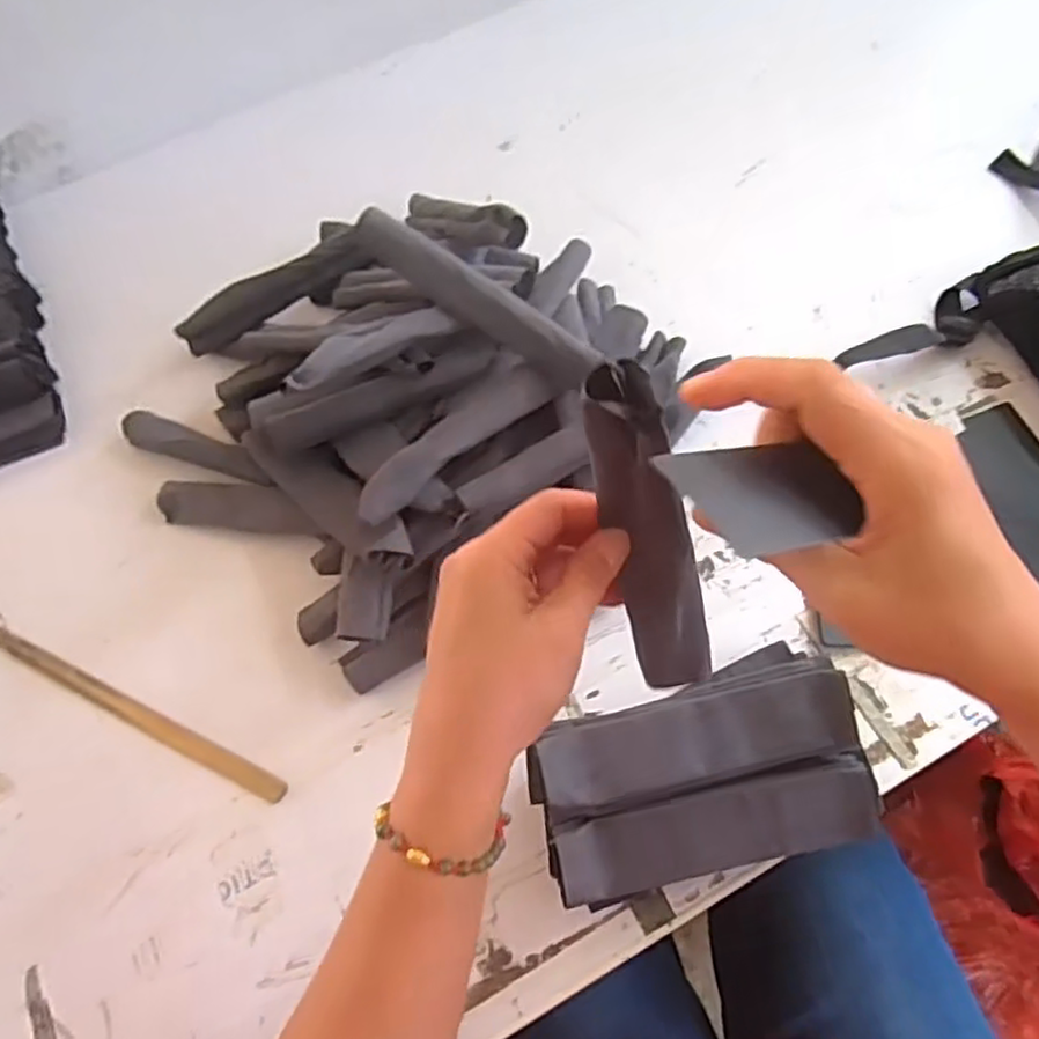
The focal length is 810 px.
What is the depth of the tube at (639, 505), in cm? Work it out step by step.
Opposite edges: (606, 360), (680, 688)
Real size ≈ 14.9 cm
Apparent size = √((680 − 606)² + (688 − 360)²) = 336 px
Distance = focal length × real size ÷ apparent size = 810 × 14.9 ÷ 336 = 35.9 cm
